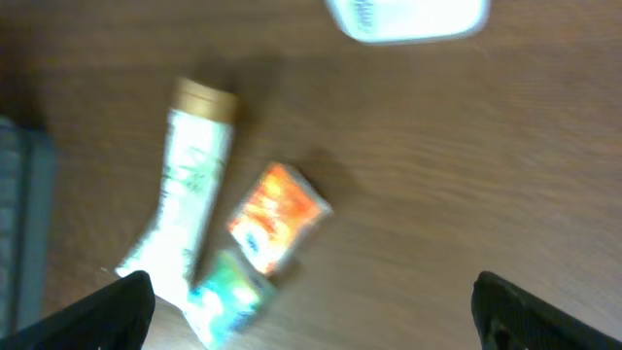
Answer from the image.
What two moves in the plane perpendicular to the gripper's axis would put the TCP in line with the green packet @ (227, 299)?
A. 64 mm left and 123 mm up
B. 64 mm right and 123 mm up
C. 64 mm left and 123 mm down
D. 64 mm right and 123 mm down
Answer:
C
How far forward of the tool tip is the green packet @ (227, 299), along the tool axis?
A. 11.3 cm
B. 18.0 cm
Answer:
A
